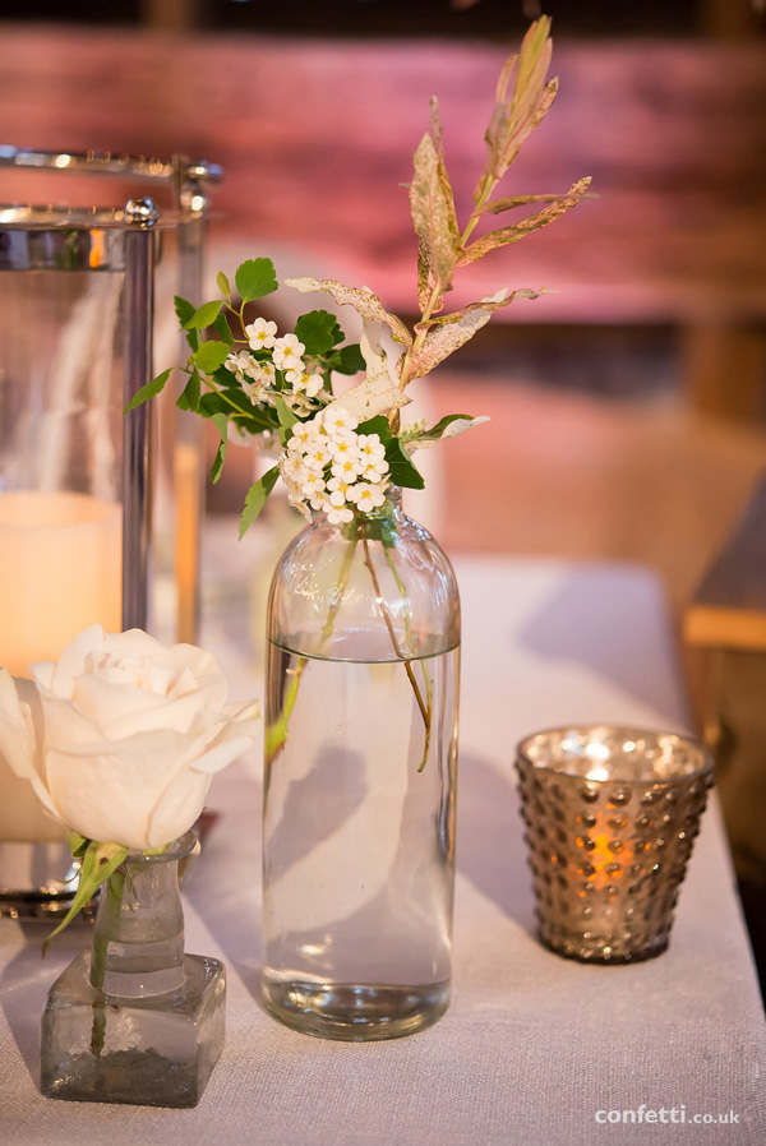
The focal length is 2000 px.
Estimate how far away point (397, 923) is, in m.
0.72
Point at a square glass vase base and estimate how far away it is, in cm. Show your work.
Pixel: (133, 1038)
Edges: (41, 1053), (224, 1024)
Size in the image = √((224 - 41)² + (1053 - 1024)²) = 185 px
Actual size ≈ 6.2 cm
Depth = focal length · actual size / size in the image = 2000 · 6.2 / 185 = 67.0 cm
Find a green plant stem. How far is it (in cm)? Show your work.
Pixel: (397, 650)
Edges: (361, 522), (423, 767)
Size in the image = √((423 - 361)² + (767 - 522)²) = 253 px
Actual size ≈ 9.0 cm
Depth = focal length · actual size / size in the image = 2000 · 9.0 / 253 = 71.1 cm
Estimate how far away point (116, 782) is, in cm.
63.3
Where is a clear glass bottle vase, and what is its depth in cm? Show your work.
Pixel: (359, 779)
Edges: (355, 1039), (390, 495)
Size in the image = √((390 - 355)² + (1039 - 495)²) = 545 px
Actual size ≈ 19.4 cm
Depth = focal length · actual size / size in the image = 2000 · 19.4 / 545 = 71.2 cm
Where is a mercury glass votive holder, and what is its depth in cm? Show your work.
Pixel: (610, 835)
Edges: (600, 962), (618, 728)
Size in the image = √((618 - 600)² + (962 - 728)²) = 235 px
Actual size ≈ 9.1 cm
Depth = focal length · actual size / size in the image = 2000 · 9.1 / 235 = 77.4 cm
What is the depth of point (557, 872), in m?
0.78
